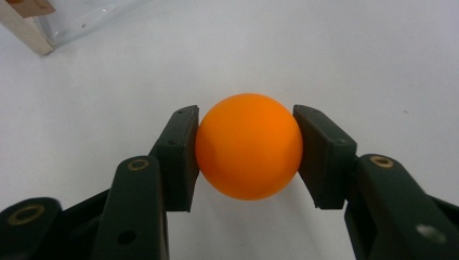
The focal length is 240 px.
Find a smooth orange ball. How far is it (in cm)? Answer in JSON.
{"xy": [249, 141], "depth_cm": 8.3}
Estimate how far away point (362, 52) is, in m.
0.144
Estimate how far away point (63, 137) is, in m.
0.149
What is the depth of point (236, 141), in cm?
8.4
